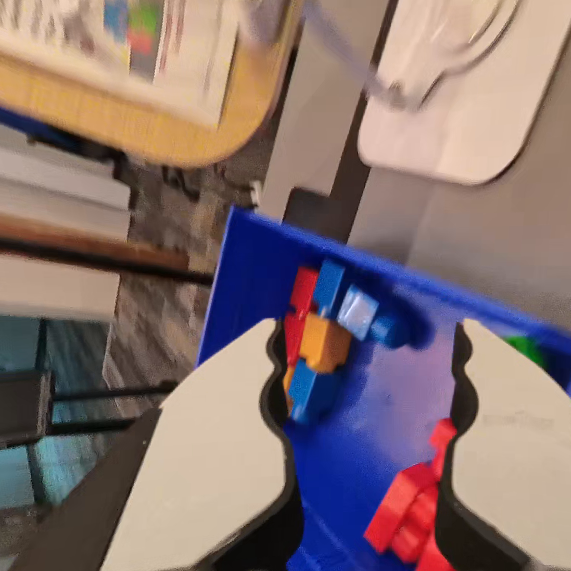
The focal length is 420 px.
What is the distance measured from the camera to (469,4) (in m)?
0.310

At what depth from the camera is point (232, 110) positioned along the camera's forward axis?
22.7 centimetres

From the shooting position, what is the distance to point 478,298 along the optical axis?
0.161m

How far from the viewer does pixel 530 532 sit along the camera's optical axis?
5.3cm

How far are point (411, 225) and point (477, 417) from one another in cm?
27.5

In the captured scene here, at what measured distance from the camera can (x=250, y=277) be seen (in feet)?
1.264

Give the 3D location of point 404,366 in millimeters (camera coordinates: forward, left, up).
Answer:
(312, -96, -65)

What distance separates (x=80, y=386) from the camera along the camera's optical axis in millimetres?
4921

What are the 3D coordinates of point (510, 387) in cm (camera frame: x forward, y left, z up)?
(8.5, -5.1, -2.3)

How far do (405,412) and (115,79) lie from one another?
263 mm

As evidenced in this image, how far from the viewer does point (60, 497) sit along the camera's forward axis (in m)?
5.137

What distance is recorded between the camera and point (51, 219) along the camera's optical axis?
3.759m

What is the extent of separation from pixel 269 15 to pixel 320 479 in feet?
1.035

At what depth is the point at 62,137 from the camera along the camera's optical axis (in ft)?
8.568

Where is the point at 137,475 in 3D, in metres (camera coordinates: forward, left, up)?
(0.077, 0.025, -0.035)
